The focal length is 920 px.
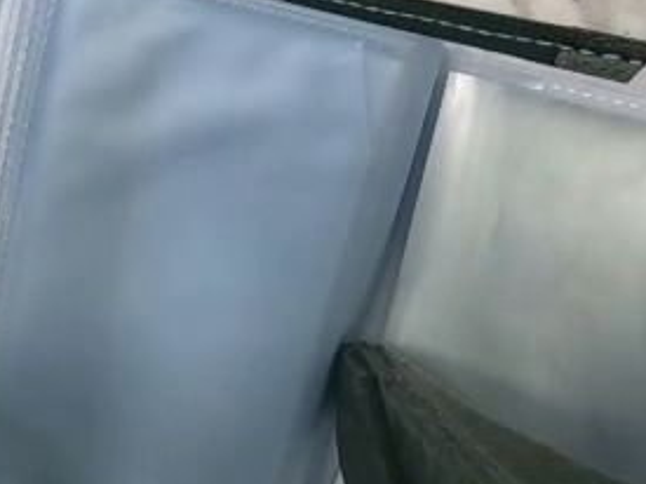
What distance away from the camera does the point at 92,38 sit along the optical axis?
13.1 centimetres

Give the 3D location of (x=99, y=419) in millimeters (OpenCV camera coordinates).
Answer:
(-36, 29, 145)

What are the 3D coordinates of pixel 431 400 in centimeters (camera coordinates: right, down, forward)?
(1.3, 2.0, 11.9)

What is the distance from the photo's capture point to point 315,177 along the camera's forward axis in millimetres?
135

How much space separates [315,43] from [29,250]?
0.054m

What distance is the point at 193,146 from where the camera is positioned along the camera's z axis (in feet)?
0.440

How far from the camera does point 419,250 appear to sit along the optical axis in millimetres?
142

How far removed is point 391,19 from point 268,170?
32 millimetres

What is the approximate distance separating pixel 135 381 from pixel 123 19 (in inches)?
2.19

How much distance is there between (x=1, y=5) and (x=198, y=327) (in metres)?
0.058

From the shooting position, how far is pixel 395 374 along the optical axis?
13.1 centimetres

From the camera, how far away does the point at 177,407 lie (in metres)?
0.144

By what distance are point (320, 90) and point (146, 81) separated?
0.025m

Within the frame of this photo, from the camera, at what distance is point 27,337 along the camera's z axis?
5.63 inches

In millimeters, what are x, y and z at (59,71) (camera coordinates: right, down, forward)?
(-39, -25, 133)

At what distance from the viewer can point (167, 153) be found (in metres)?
0.135

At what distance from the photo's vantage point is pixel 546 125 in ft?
0.438

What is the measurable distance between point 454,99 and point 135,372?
0.063 metres
